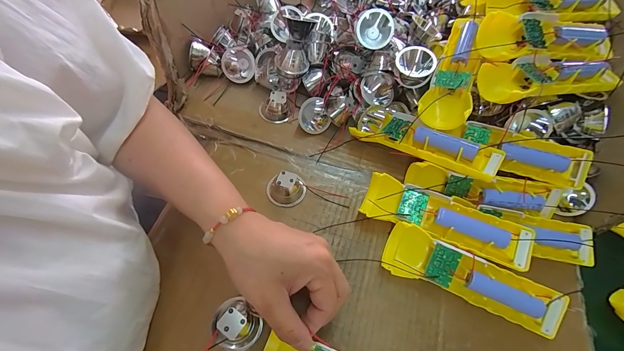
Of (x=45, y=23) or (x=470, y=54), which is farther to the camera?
(x=470, y=54)

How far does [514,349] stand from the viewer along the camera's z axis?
0.257 m

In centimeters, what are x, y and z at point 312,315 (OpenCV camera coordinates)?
(0.1, 10.9, 22.7)

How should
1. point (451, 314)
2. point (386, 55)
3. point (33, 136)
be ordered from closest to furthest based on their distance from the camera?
point (33, 136) < point (451, 314) < point (386, 55)

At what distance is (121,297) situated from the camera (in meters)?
0.207

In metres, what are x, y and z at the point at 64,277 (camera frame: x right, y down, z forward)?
(-0.145, 0.060, 0.172)

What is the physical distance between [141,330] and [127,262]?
0.197 ft

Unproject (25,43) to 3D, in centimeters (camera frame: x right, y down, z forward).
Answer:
(-16.1, -7.4, 16.4)

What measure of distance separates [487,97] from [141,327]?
37.3 centimetres

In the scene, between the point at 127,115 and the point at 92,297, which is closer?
the point at 92,297

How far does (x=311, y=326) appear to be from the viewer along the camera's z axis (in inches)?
8.94

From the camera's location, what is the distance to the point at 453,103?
0.318 meters

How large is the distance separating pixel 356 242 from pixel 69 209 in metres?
0.240

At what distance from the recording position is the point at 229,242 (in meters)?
0.214

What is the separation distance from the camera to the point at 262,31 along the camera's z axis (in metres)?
0.386

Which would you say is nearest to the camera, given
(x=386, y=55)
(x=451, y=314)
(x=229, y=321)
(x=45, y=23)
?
(x=45, y=23)

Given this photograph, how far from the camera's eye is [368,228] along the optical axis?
318mm

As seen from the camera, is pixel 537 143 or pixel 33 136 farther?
pixel 537 143

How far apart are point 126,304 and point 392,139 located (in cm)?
28.6

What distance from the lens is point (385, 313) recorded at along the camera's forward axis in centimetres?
27.3

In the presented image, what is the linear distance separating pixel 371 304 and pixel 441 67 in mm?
264

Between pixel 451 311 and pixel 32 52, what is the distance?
14.41 inches

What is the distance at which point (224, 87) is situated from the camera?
387 millimetres
